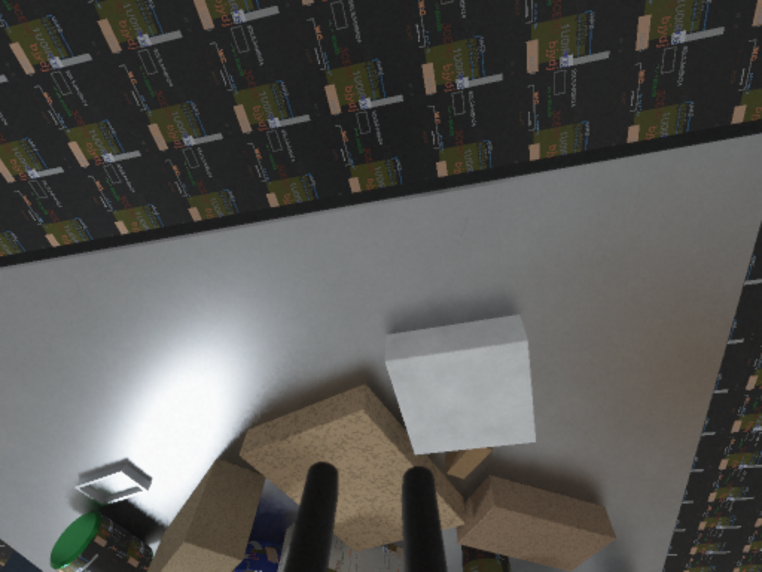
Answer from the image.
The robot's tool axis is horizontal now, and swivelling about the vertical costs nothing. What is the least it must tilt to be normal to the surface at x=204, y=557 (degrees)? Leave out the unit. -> 89
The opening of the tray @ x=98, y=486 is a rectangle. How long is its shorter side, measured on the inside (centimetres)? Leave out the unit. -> 4
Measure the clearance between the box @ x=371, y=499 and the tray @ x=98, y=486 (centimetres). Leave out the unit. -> 18
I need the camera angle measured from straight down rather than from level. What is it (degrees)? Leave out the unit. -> 35
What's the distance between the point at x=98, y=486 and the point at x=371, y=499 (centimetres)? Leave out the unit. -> 36
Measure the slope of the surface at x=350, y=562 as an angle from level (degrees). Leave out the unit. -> 90
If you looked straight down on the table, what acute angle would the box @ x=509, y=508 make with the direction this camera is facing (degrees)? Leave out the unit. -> 73
